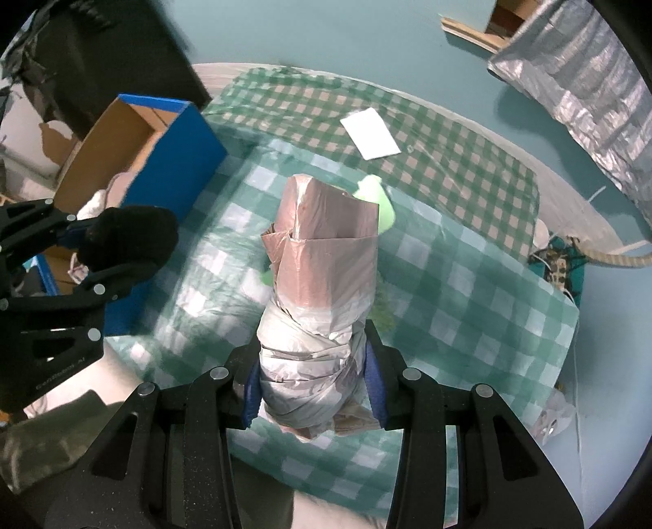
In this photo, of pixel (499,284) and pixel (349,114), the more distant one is pixel (349,114).
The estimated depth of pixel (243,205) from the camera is 292 mm.
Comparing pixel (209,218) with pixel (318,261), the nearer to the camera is pixel (318,261).
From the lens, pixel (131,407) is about 50 mm away.
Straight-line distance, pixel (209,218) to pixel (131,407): 275 mm.
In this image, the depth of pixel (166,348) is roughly 267 mm.
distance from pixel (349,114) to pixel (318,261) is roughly 751 mm
